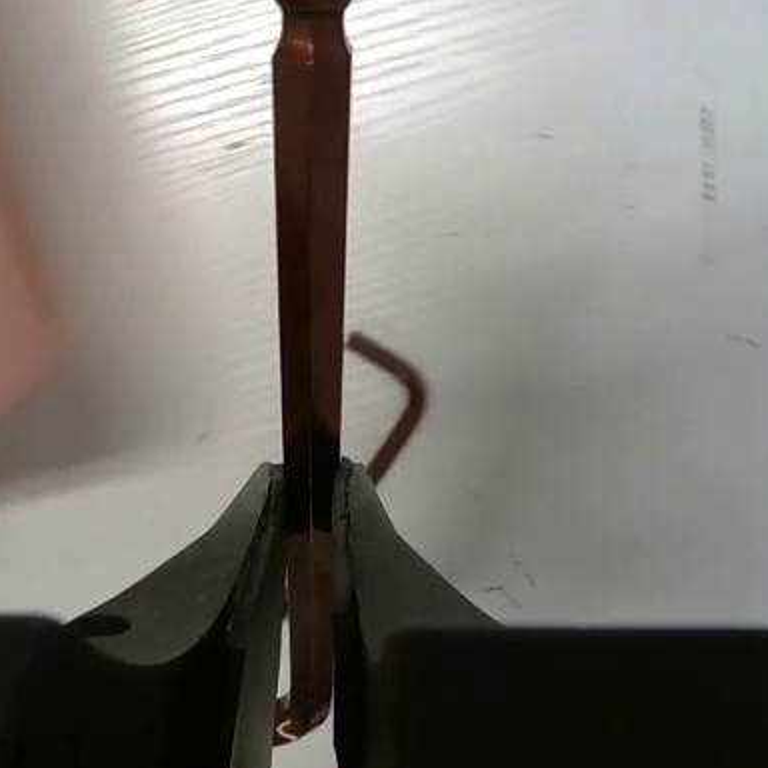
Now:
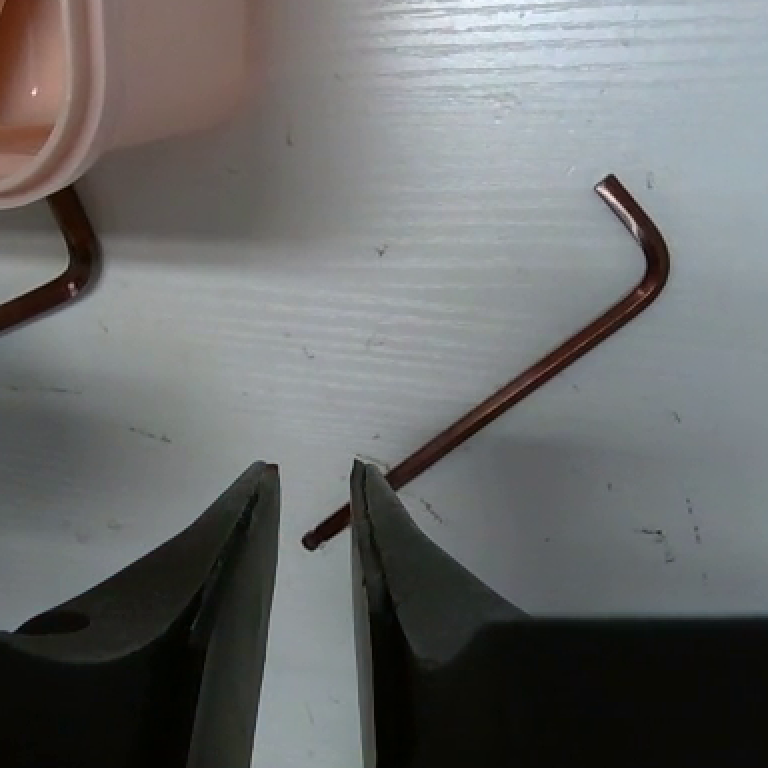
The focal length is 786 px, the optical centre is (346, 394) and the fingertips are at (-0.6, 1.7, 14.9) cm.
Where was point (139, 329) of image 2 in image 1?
[34, 553]
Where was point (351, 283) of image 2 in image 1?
[187, 469]
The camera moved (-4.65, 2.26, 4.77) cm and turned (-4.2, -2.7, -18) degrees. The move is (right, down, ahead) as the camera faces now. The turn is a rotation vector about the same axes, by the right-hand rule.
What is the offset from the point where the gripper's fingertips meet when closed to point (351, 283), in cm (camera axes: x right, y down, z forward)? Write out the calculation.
In image 1: (187, 469)
Lens distortion: small
Without the rotation = (187, 469) rotated by (4.2, 2.7, 18) degrees = (219, 365)
Disparity in x = 219 - 351 = -132 px
Pixels from centre = 219 - 346 = -127 px
Depth = (focal length * move right - pixels from centre * move ahead) / disparity = (786 * (-4.65) - (-127) * 4.77) / (-132) = (-3654.9 - (-605.79)) / (-132) = -3049.11 / (-132) = 23.1 cm
Right of the camera = (x - centre x) * depth / focal length = (351 - 346) * 23.1 / 786 = 0.1 cm
Down from the camera = (y - centre y) * depth / focal length = (283 - 394) * 23.1 / 786 = -3.3 cm
Offset = (right, down, depth) - fingertips = (0.1, -3.3, 23.1) - (-0.6, 1.7, 14.9) = (0.7, -5.0, 8.2) cm
Would the fingertips close on that exact spot? no
